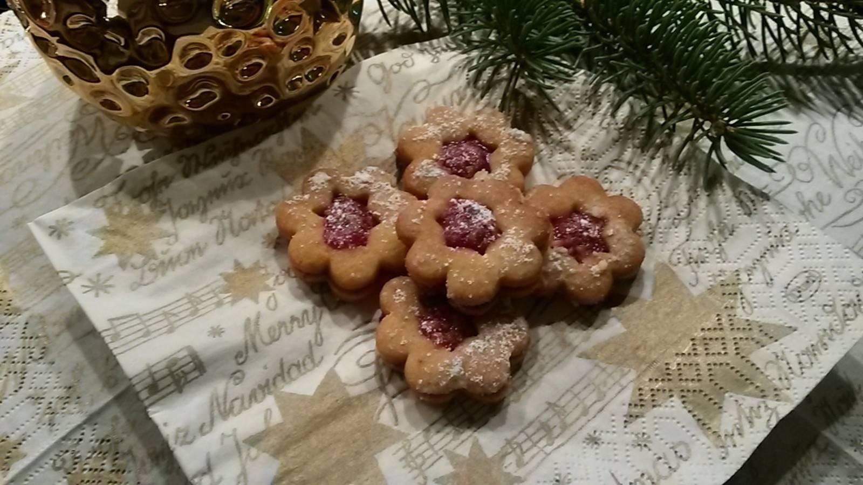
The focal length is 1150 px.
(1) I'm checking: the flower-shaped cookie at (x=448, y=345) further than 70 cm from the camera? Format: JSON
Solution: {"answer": false}
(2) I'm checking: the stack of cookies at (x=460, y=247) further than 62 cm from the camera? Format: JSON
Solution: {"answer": false}
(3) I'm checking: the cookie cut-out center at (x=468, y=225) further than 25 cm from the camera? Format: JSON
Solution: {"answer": true}
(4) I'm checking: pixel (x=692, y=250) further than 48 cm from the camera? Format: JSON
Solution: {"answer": false}
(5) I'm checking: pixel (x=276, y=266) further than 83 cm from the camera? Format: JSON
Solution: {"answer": false}
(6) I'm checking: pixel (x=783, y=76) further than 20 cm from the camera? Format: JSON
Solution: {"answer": true}
